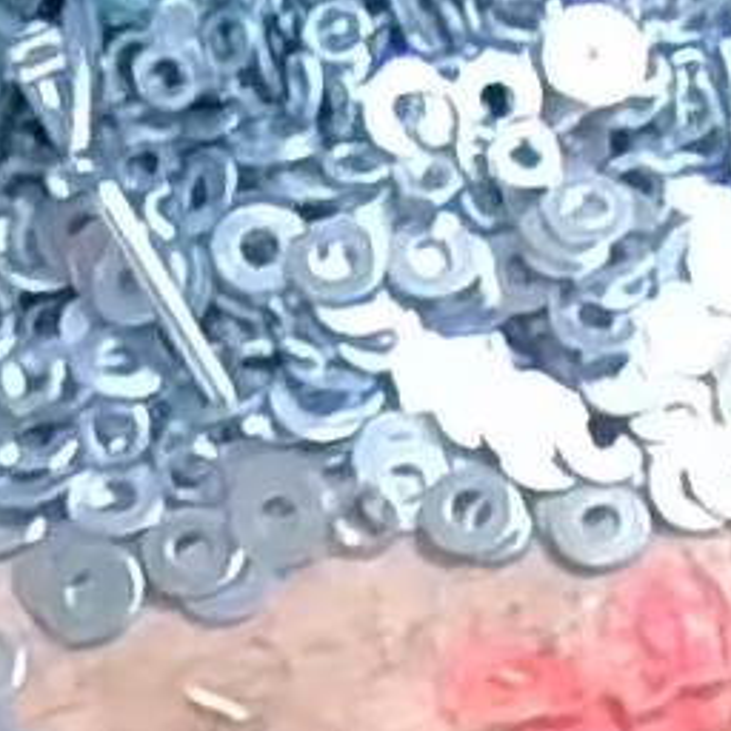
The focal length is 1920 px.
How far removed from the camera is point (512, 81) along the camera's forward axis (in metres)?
0.393

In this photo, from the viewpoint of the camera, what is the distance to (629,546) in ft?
1.184

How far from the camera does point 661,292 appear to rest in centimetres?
38.3

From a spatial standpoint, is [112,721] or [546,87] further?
[546,87]

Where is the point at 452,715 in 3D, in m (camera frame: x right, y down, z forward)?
(0.016, 0.063, 0.344)

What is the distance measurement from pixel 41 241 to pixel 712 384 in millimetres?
138

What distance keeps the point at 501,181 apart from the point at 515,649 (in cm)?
9.7

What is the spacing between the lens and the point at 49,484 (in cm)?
37.9

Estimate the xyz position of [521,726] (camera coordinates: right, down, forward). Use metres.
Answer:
(0.028, 0.064, 0.339)

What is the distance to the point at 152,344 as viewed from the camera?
387 mm

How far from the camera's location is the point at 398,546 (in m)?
0.367

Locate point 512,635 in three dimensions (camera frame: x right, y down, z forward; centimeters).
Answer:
(2.7, 5.0, 35.3)

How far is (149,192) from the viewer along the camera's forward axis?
1.297 ft

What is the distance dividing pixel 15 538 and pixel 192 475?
0.117ft

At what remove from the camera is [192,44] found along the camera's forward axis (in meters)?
0.393

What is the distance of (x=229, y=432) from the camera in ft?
1.237

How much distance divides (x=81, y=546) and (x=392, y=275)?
0.080 meters

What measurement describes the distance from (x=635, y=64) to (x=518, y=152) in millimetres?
31

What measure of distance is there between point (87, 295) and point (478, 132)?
85 mm
